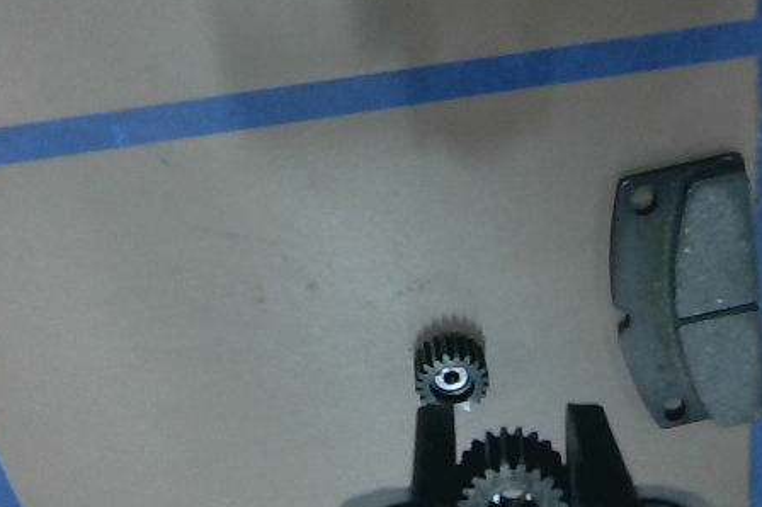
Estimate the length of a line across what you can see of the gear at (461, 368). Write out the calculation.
Real size: about 2.0 cm
Opposite edges: (415, 368), (487, 368)
Size in the image = 487 - 415 = 72 px
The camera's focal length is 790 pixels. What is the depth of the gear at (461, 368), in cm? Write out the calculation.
Distance from the camera = focal length * real size / size in the image = 790 * 2.0 / 72 = 21.9 cm
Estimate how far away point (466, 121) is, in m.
0.207
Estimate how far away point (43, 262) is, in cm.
21.2
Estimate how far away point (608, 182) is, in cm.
21.7
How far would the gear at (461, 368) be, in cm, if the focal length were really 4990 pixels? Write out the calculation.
Distance from the camera = focal length * real size / size in the image = 4990 * 2.0 / 72 = 138.6 cm
